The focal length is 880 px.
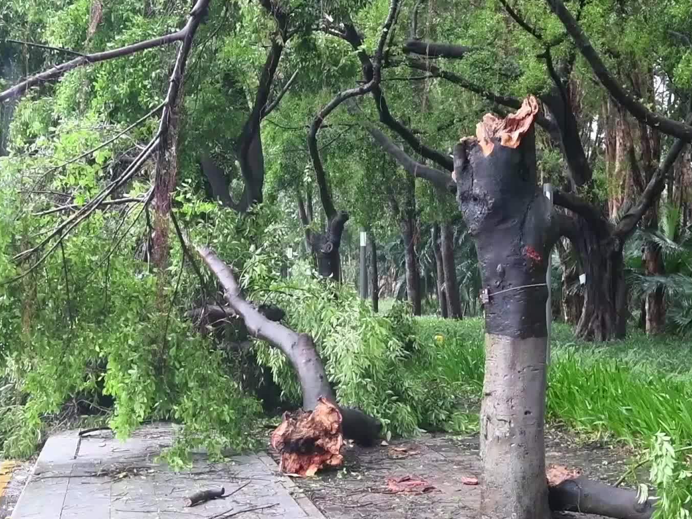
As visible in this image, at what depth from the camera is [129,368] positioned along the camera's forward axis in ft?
26.5

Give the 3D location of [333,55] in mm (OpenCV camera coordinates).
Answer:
(-172, -2931, 12653)

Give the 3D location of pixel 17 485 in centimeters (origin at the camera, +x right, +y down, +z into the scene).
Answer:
(-320, 220, 872)

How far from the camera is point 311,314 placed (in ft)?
33.5

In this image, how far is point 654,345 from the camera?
14.0 meters

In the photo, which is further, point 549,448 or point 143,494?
point 549,448

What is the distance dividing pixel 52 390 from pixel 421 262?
33.0 metres

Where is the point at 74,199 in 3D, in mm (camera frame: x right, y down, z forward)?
(-2323, -517, 7648)

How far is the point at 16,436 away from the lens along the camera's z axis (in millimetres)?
9701

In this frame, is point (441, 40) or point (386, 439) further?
point (441, 40)

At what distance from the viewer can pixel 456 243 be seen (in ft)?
118

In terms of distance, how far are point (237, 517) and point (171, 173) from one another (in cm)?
249

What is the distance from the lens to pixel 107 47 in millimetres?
13040

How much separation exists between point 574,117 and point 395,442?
9060mm

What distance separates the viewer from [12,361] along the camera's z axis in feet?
27.6

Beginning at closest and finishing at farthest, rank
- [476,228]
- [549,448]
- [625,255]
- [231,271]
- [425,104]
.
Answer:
1. [476,228]
2. [549,448]
3. [231,271]
4. [425,104]
5. [625,255]

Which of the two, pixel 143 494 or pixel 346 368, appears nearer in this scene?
pixel 143 494

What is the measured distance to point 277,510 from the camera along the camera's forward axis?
6.47 m

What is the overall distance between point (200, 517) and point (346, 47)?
329 inches

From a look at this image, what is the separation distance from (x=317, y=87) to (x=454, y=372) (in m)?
4.94

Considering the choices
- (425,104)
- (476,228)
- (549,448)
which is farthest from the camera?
(425,104)

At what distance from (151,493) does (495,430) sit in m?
3.06

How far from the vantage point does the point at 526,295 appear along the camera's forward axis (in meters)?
5.58
